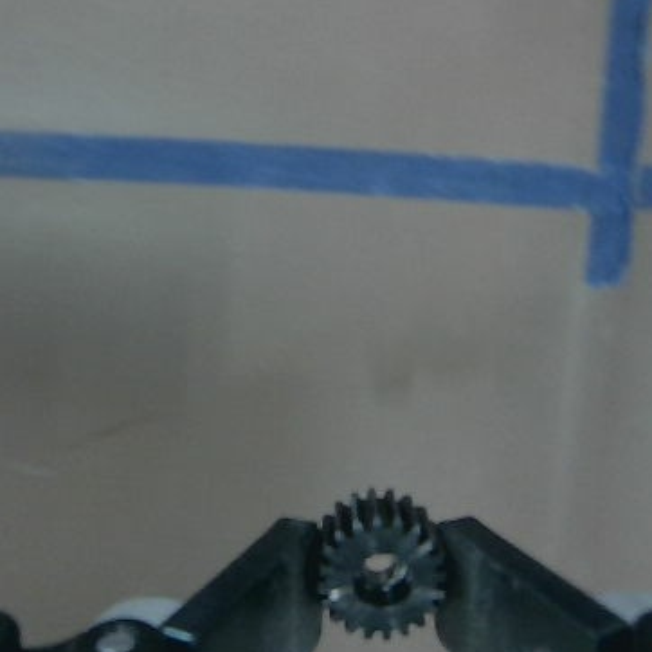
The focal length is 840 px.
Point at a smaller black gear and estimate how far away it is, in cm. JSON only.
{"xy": [384, 562], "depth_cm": 13.2}
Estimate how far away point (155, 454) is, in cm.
19.6
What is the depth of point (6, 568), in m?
0.200
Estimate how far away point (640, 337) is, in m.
0.192
